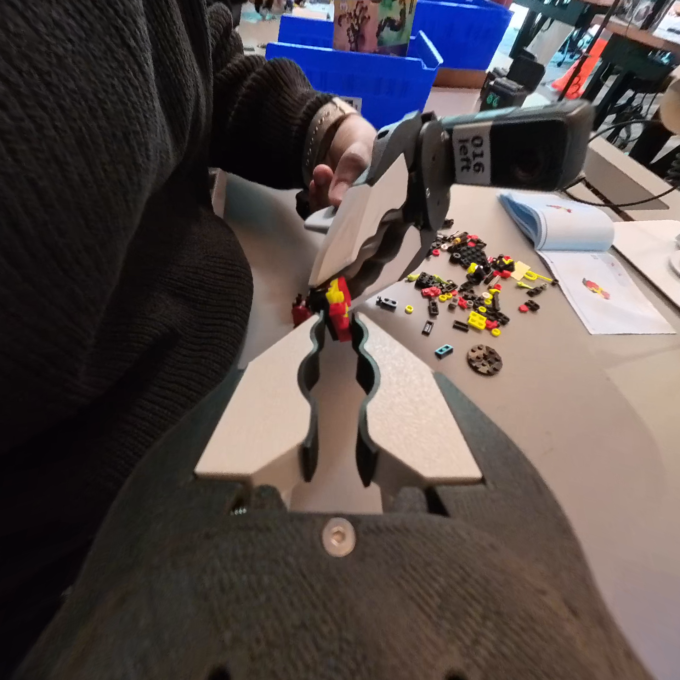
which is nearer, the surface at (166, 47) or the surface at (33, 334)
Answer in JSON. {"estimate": "surface at (33, 334)"}
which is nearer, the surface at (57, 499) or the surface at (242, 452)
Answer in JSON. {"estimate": "surface at (242, 452)"}
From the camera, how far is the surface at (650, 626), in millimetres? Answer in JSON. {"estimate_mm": 171}
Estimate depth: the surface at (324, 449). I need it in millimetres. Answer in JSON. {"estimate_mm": 213}
